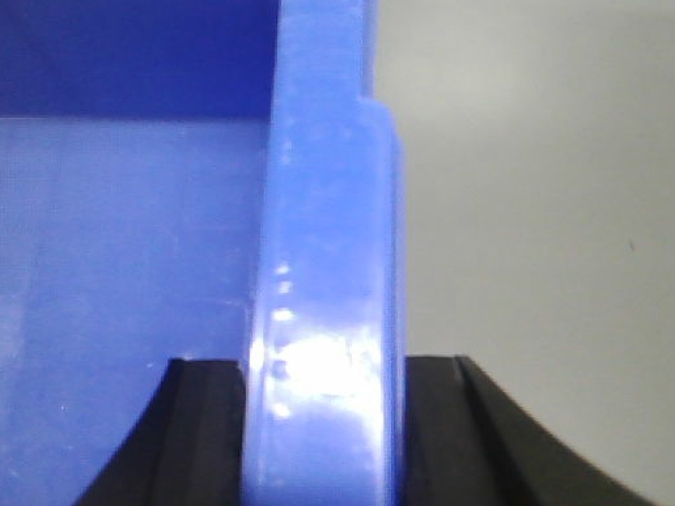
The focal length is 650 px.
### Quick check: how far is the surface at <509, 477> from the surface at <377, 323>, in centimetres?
My estimate is 2.7 centimetres.

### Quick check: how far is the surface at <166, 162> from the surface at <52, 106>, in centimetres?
My estimate is 5.5 centimetres.

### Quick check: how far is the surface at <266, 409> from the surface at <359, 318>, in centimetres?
My estimate is 1.9 centimetres.

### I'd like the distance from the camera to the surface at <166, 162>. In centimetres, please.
30.3 centimetres.

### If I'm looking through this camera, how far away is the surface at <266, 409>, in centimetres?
About 9.0 centimetres.

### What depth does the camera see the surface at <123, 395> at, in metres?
0.273 metres, roughly.

